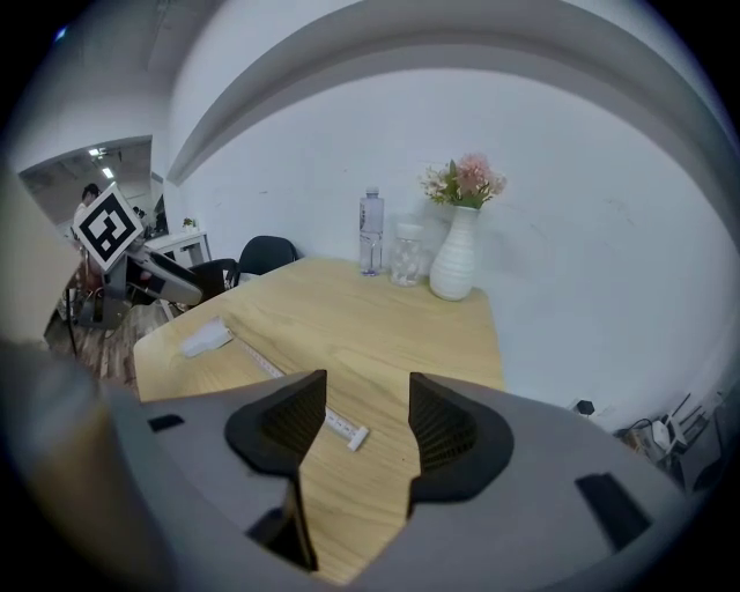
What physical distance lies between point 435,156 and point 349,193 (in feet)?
0.88

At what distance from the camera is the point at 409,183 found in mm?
413

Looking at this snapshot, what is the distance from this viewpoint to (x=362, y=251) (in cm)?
47.1

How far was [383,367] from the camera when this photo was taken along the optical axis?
0.737ft

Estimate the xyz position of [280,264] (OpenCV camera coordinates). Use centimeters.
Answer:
(-36.1, -10.7, 65.8)

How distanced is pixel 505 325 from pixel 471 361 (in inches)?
12.56

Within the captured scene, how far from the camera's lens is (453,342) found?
0.27 meters

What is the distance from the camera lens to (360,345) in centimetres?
26.0

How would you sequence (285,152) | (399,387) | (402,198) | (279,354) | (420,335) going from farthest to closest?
(285,152)
(402,198)
(420,335)
(279,354)
(399,387)

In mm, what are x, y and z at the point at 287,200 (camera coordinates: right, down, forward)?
(-331, -363, 621)

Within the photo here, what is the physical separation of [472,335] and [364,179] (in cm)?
48.5

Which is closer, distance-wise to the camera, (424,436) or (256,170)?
(424,436)

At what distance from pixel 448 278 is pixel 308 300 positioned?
30.6cm

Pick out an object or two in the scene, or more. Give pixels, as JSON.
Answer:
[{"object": "case", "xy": [208, 338]}]

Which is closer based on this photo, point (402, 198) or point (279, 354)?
point (279, 354)

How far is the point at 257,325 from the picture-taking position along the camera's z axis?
0.926 feet

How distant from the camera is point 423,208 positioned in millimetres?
425

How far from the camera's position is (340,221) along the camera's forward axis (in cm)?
55.2
